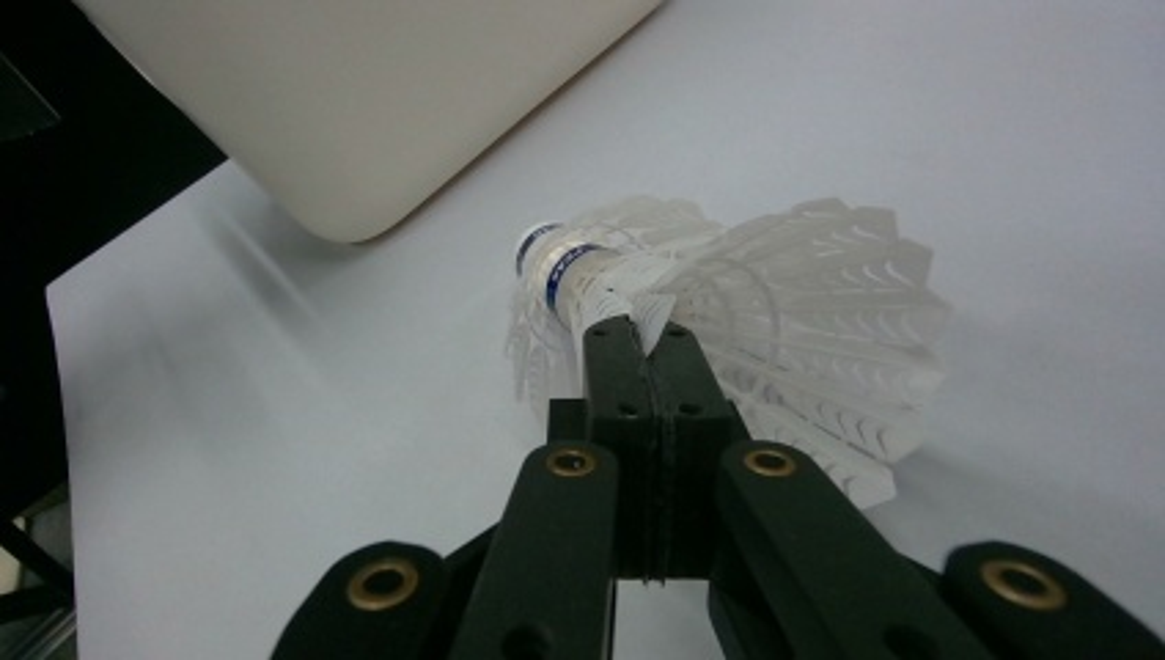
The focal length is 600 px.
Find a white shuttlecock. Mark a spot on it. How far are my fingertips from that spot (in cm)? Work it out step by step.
Where the fingertips would meet: pixel (628, 364), depth: about 11.2 cm
White shuttlecock: pixel (798, 295), depth: about 13.0 cm
Ahead = object depth - fingertip depth = 13.0 - 11.2 = 1.8 cm
Right of the fingertips: about 3.8 cm
Down from the fingertips: about -1.4 cm
Straight-line distance = sqrt(ahead^2 + right^2 + down^2) = sqrt(1.8^2 + 3.8^2 + (-1.4)^2) = 4.4 cm
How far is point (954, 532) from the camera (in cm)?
11.7
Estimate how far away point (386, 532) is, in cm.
17.1
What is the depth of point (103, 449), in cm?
25.6
